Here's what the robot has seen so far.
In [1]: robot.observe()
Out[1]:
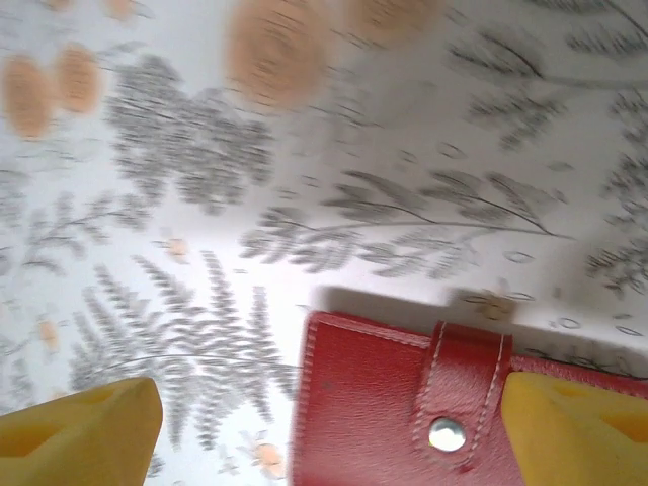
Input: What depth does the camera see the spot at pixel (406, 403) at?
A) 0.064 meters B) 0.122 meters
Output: B) 0.122 meters
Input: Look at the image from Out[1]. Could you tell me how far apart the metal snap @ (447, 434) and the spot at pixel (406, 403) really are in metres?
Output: 0.014 meters
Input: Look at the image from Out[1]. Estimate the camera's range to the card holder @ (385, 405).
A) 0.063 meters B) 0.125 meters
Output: B) 0.125 meters
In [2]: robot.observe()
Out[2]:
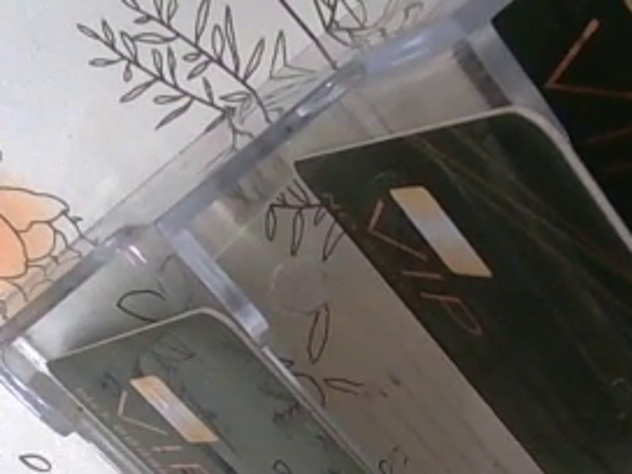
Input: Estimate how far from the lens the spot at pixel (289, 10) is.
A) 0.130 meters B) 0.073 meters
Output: A) 0.130 meters
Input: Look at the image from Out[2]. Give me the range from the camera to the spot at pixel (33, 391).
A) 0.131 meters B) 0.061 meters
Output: A) 0.131 meters
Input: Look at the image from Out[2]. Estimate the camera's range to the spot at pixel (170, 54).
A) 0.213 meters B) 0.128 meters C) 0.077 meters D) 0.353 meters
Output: B) 0.128 meters
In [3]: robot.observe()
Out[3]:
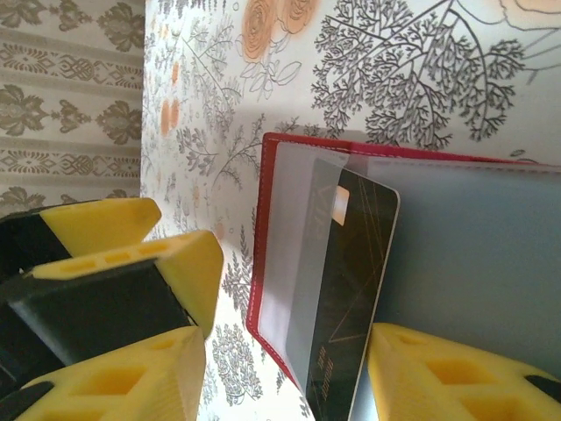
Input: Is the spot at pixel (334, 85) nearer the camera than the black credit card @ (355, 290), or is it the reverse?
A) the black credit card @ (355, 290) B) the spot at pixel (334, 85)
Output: A) the black credit card @ (355, 290)
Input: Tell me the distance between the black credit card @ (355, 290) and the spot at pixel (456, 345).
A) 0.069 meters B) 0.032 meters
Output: B) 0.032 meters
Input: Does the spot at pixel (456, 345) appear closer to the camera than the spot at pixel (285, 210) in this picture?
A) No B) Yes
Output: B) Yes
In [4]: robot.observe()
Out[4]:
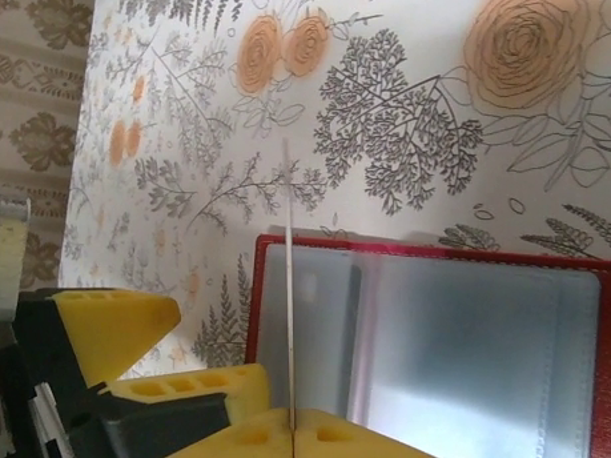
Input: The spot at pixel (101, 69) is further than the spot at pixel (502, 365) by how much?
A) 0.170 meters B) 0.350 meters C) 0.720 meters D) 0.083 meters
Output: B) 0.350 meters
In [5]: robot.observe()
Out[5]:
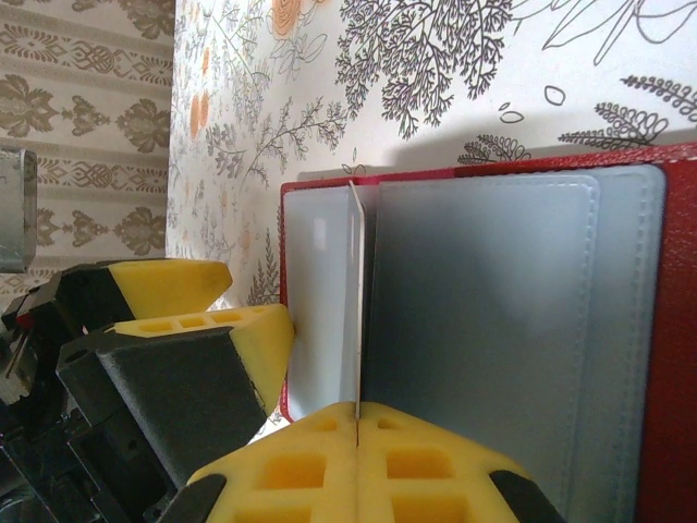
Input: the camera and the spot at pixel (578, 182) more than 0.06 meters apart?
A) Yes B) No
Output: A) Yes
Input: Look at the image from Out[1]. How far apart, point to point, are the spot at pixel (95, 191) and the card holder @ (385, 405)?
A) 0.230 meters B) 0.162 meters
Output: B) 0.162 meters
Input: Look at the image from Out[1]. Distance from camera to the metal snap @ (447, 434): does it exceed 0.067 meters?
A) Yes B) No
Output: A) Yes
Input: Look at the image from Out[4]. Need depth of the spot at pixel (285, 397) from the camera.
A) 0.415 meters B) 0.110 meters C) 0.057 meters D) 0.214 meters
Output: D) 0.214 meters
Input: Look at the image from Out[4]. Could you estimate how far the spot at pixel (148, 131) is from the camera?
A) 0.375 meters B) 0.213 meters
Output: A) 0.375 meters
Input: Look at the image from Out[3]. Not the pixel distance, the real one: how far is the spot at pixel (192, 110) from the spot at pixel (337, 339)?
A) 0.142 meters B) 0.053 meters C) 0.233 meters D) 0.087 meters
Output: C) 0.233 meters
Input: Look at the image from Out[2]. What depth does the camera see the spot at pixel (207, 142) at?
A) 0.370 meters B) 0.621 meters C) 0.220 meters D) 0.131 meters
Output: D) 0.131 meters
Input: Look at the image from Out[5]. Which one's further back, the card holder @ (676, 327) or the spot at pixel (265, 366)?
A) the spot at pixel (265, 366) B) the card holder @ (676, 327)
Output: A) the spot at pixel (265, 366)
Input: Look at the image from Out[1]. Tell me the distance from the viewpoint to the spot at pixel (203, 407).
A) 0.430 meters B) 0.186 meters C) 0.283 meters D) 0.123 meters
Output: B) 0.186 meters
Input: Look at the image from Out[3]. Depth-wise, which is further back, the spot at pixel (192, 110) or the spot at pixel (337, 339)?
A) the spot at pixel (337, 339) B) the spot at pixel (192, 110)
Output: B) the spot at pixel (192, 110)
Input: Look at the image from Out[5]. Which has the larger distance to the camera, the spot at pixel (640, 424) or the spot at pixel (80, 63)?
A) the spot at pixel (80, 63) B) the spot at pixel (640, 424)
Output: A) the spot at pixel (80, 63)
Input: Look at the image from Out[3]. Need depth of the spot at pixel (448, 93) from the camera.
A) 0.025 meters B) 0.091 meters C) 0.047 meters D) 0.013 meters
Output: B) 0.091 meters
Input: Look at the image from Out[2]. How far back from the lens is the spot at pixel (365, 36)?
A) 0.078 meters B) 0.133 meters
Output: B) 0.133 meters
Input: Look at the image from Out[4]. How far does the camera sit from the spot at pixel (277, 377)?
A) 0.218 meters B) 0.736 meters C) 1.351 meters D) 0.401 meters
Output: A) 0.218 meters
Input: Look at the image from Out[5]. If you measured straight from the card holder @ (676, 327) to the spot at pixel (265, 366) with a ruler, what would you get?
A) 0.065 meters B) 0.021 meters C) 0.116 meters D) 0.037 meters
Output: C) 0.116 meters
